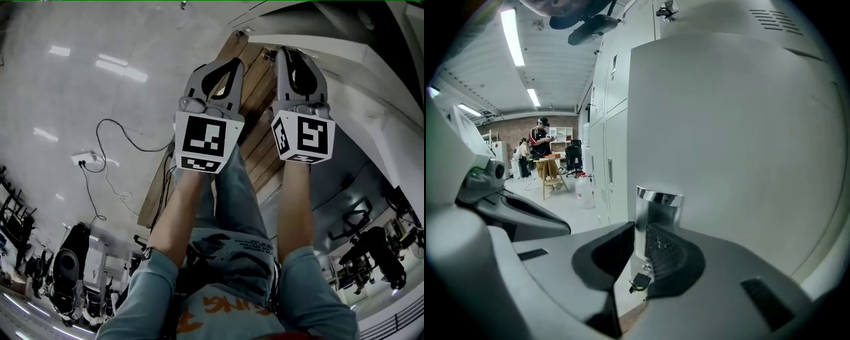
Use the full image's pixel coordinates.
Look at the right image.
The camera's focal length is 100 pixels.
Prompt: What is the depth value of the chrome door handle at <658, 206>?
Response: 9.4cm.

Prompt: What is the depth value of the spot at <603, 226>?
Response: 63.8cm.

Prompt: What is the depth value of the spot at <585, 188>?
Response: 131.1cm.

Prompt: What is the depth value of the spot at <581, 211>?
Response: 131.3cm.

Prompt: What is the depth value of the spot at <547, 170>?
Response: 176.1cm.

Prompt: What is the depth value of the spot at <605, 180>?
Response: 43.8cm.

